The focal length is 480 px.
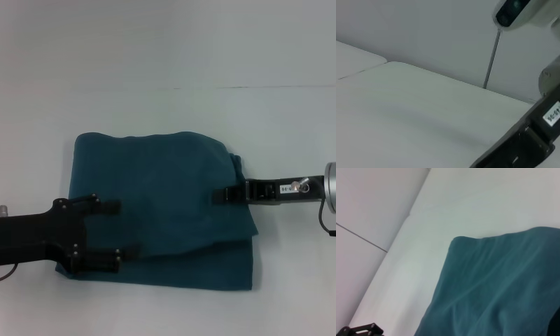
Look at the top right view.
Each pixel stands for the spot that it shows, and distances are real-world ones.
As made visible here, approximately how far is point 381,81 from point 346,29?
0.217m

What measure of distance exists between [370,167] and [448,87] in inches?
13.63

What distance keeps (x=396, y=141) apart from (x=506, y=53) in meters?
0.342

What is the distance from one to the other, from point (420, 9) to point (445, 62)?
10.7 centimetres

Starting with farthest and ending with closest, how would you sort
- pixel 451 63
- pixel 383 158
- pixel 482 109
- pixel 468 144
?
pixel 451 63 > pixel 482 109 > pixel 468 144 > pixel 383 158

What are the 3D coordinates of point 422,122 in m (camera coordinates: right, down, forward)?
(-0.034, 0.052, 0.657)

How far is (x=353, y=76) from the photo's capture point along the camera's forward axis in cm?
77.0

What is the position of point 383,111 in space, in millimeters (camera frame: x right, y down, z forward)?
(-88, 37, 664)

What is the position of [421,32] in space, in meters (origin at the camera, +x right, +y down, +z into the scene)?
(-0.049, -0.096, 0.897)

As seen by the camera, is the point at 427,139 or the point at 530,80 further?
the point at 530,80

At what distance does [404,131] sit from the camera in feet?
2.017

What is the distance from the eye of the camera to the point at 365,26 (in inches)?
36.74

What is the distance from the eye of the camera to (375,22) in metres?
0.924

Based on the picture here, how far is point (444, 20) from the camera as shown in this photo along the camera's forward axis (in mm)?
877

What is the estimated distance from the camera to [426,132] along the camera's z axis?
0.627m

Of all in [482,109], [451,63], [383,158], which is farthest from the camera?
[451,63]

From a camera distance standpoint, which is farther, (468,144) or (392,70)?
(392,70)

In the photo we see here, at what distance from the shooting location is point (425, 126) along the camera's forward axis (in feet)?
2.113

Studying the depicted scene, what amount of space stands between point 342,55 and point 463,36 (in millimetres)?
218

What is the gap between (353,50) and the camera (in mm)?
913

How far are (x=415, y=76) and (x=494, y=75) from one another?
0.467 ft

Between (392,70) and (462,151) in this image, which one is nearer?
(462,151)

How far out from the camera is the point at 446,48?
2.917 ft
